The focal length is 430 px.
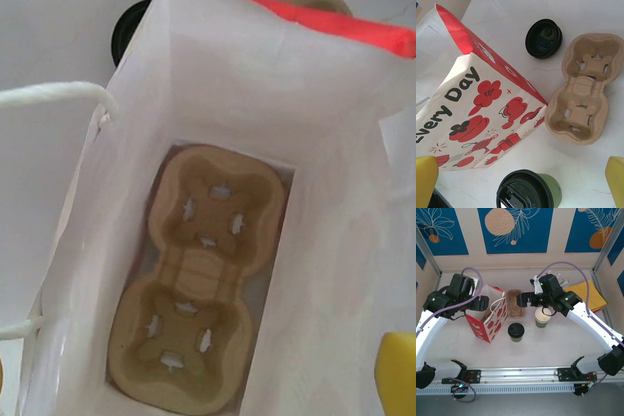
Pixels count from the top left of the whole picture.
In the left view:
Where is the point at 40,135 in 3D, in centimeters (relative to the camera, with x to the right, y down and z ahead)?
(-16.7, -7.2, 41.8)

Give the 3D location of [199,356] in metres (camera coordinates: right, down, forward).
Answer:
(-0.008, 0.129, 0.380)

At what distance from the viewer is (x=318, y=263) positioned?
0.894ft

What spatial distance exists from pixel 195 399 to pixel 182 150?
20.4 cm

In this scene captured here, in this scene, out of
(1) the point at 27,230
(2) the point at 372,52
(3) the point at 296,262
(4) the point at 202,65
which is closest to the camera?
(2) the point at 372,52

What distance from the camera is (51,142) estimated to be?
417 mm

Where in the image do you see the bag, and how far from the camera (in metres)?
[345, 208], 0.249 metres

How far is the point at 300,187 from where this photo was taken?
343 mm

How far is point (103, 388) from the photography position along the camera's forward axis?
32.9cm

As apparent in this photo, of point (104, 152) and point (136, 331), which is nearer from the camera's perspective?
point (104, 152)

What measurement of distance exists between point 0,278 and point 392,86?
0.358 metres

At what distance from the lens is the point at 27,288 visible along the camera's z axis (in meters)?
0.390

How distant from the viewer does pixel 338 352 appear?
210 mm

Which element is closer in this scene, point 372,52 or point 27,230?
point 372,52

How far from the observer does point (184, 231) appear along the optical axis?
393 millimetres

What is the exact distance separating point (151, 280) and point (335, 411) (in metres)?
0.187

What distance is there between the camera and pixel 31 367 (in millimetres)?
165

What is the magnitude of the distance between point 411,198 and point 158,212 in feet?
0.706
